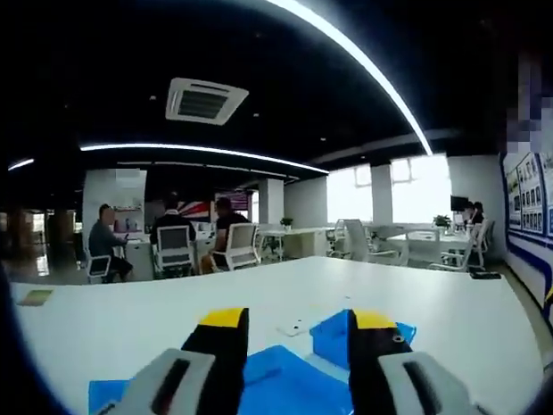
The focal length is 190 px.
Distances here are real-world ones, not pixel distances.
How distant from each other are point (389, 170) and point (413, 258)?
3.281 meters

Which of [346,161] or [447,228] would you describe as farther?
[346,161]

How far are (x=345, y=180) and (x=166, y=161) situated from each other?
470.4 centimetres

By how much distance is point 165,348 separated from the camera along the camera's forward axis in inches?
9.80

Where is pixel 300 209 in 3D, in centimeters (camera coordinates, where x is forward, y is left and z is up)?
(540.8, -68.1, -5.1)

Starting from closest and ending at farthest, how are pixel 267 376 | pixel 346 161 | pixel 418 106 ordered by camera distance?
pixel 267 376 < pixel 418 106 < pixel 346 161

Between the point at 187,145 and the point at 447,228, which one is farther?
the point at 187,145

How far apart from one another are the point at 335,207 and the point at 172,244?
4.196 meters

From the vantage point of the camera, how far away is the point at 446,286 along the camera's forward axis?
0.419m

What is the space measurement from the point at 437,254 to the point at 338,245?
2.996 metres

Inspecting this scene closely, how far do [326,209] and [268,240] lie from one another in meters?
1.794

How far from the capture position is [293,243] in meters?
4.380

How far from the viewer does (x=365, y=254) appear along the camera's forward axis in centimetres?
159.7

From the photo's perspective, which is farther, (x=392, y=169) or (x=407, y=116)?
(x=392, y=169)

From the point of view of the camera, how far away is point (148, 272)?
218.9cm

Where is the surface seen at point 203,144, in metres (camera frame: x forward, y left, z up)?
(3.353, 1.431, 1.255)

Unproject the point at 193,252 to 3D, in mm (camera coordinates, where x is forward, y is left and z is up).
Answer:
(2380, 1153, -589)

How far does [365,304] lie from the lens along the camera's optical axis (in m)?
0.440

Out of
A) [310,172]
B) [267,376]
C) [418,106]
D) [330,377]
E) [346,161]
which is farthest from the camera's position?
[310,172]

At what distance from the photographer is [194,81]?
1.531 meters

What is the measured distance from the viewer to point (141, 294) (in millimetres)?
497

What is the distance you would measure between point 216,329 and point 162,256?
8.066 feet

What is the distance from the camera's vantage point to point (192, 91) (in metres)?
1.678
